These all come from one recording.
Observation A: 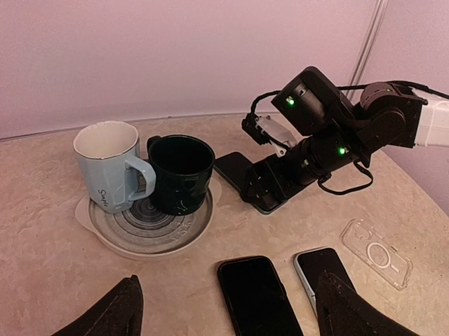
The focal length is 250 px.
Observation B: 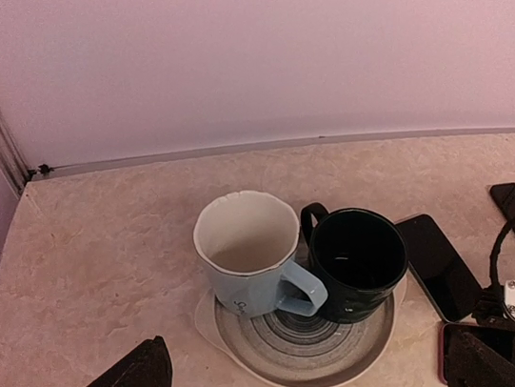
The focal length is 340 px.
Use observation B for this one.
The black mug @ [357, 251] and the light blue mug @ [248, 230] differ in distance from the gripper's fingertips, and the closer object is the light blue mug.
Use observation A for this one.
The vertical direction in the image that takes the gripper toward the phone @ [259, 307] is down.
